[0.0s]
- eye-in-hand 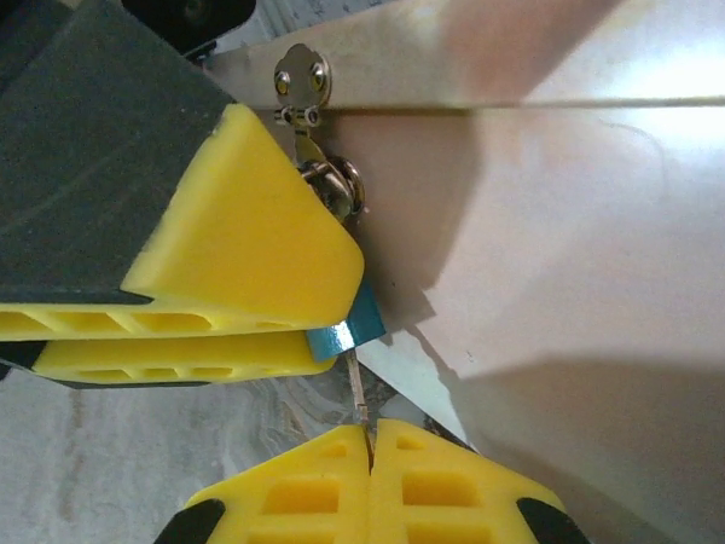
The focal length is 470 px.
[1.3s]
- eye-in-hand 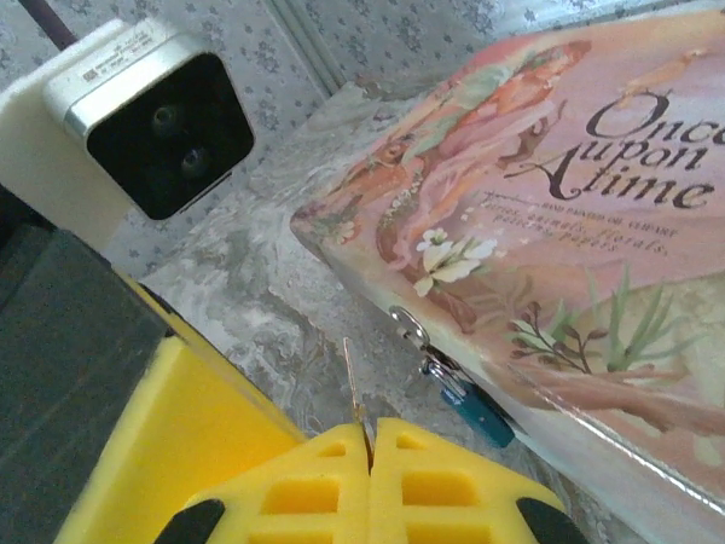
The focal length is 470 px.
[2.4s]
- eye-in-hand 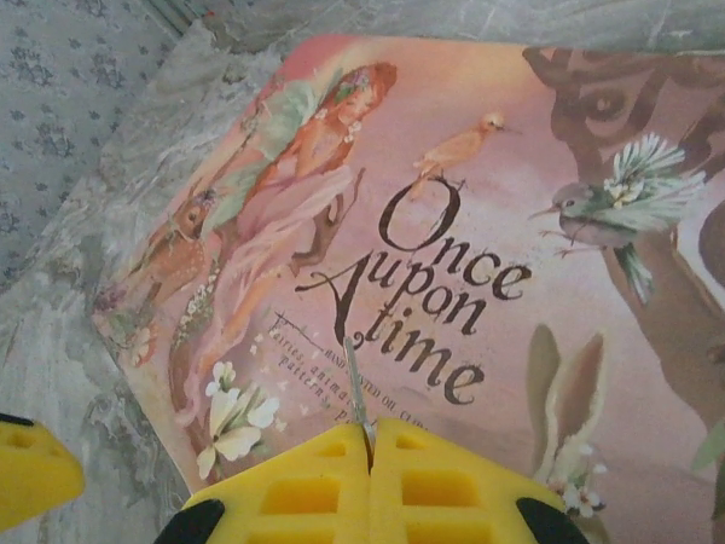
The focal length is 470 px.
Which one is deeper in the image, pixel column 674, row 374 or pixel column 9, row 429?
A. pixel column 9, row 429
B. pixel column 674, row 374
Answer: A. pixel column 9, row 429
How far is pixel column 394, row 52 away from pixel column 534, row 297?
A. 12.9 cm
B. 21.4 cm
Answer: A. 12.9 cm
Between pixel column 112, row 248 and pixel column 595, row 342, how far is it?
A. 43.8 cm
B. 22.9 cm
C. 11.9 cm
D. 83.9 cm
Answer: A. 43.8 cm
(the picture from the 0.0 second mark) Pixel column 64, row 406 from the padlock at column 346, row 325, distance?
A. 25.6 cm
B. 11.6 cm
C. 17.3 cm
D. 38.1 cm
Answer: A. 25.6 cm
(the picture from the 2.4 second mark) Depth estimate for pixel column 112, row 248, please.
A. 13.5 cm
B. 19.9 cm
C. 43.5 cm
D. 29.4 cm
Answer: C. 43.5 cm
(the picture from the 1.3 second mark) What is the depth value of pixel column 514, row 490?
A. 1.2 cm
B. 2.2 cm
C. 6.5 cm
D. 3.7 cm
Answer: C. 6.5 cm
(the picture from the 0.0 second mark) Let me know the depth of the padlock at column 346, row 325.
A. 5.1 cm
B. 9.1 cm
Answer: B. 9.1 cm
